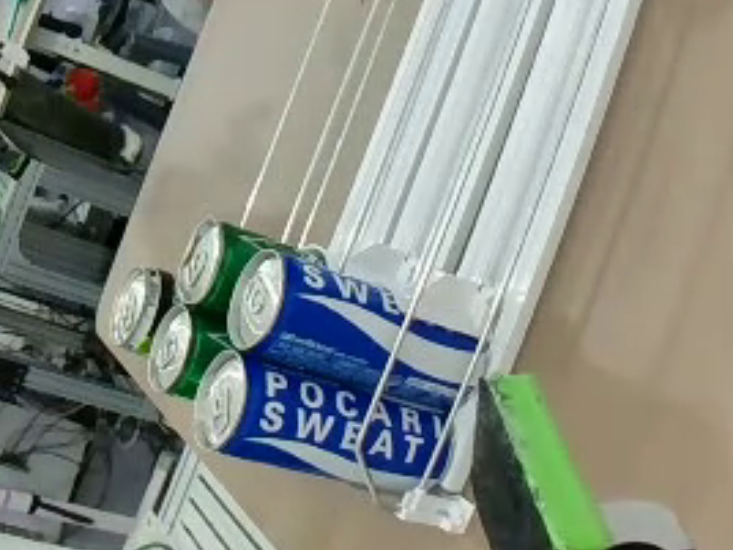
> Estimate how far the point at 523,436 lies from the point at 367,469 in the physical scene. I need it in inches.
approx. 14.9 inches
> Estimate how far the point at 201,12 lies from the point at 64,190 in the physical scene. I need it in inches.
approx. 26.0 inches
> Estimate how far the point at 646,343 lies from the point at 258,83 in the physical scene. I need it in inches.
approx. 22.3 inches
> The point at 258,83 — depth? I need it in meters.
approx. 0.928 meters
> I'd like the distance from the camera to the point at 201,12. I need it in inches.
approx. 88.4 inches
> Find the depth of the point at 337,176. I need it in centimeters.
approx. 74.6 centimeters
